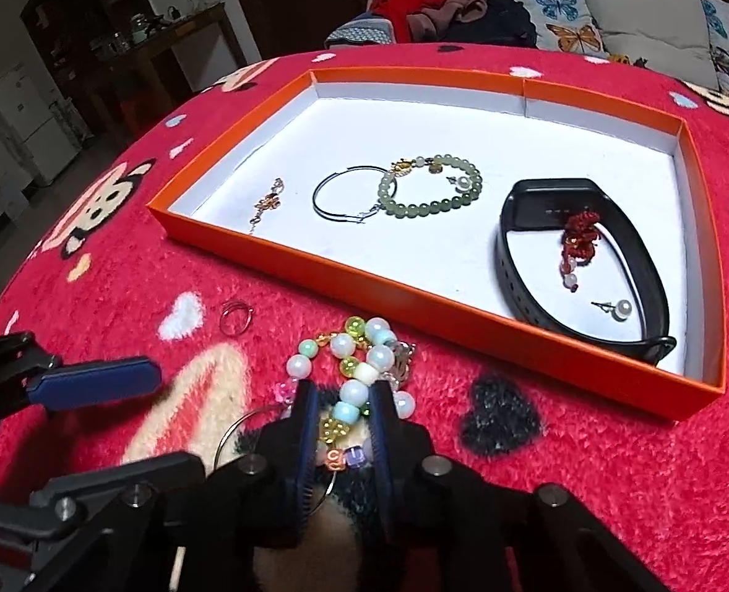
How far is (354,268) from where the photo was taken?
134 mm

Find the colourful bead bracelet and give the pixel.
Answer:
[353, 373]

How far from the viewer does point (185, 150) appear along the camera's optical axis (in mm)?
329

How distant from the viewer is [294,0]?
70.00 inches

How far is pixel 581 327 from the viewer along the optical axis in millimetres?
133

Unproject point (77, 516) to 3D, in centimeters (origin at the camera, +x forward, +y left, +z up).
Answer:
(6.8, 7.8, -6.1)

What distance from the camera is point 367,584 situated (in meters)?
0.095

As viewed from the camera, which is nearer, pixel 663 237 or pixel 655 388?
pixel 655 388

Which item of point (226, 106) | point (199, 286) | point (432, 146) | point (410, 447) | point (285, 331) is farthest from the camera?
point (226, 106)

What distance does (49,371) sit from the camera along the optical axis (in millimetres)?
110

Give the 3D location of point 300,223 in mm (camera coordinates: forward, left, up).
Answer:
(205, 35, 40)

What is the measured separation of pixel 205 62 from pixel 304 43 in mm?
845

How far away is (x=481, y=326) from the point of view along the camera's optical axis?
4.68 inches

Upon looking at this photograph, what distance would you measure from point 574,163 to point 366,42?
44.53 inches

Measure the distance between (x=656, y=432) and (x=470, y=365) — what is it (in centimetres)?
8.1

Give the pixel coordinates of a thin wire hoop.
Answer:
(247, 438)

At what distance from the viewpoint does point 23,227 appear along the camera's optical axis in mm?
2455

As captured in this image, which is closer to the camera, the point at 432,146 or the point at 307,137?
the point at 432,146

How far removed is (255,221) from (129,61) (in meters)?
2.159
